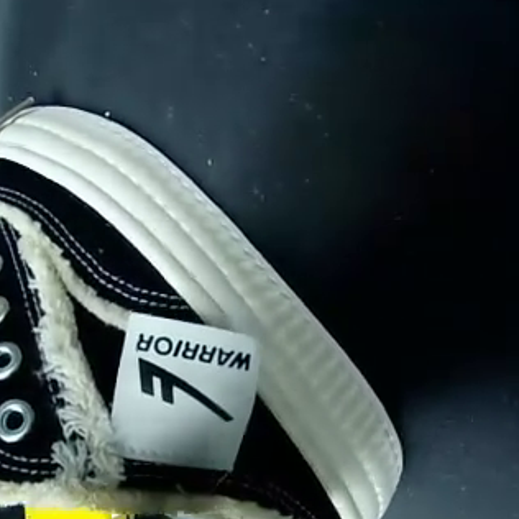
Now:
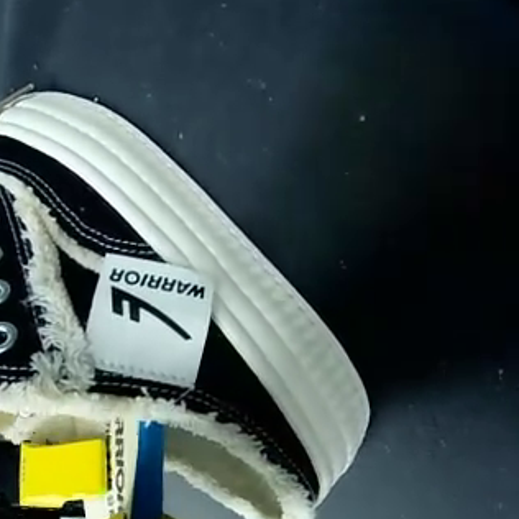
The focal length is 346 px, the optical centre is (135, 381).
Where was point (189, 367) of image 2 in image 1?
[229, 449]
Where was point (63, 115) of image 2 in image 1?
[71, 135]
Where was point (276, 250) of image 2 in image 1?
[315, 300]
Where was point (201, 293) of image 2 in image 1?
[245, 363]
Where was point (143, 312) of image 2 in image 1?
[177, 391]
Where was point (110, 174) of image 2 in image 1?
[132, 210]
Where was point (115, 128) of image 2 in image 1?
[134, 151]
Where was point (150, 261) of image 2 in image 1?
[184, 322]
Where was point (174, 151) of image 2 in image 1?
[202, 180]
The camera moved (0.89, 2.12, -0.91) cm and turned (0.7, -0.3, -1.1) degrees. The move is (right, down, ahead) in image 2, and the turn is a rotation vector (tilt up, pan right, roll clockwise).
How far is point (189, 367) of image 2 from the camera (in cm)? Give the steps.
Same point in image 1: (229, 449)
Lens distortion: small
With the camera's turn undone = (229, 449) rotated by (-0.7, 0.3, 1.1) degrees = (230, 455)
Shift in y = 455 - 367 = 88 px
Pixels from centre = 455 - 381 = 74 px
Depth = (focal length * move down - pixels from centre * move ahead) / shift = (346 * 2.12 - 74 * (-0.91)) / 88 = (733.52 - (-67.34)) / 88 = 800.86 / 88 = 9.1 cm
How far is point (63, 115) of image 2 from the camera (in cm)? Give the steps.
Same point in image 1: (71, 135)
Lens distortion: too large to triangulate
Estimated depth ≈ 10.9 cm
